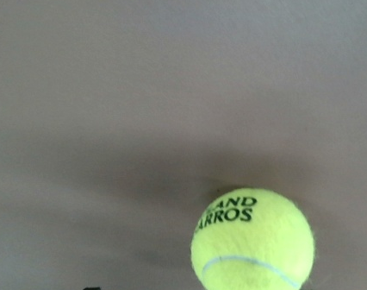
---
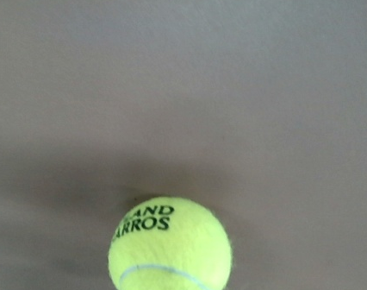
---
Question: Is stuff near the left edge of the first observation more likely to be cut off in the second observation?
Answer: yes

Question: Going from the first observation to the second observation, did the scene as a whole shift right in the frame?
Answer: no

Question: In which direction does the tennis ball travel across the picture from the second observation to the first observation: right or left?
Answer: right

